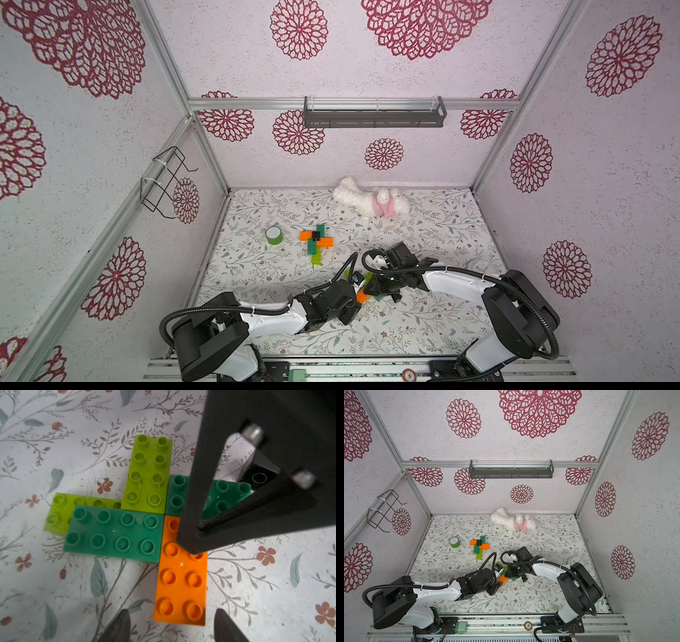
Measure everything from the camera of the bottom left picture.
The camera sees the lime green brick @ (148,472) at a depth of 121 millimeters.
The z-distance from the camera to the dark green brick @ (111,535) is 105 millimeters.
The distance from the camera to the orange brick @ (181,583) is 100 millimeters.
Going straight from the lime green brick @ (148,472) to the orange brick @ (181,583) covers 80 millimeters.
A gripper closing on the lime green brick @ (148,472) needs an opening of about 31 millimeters.
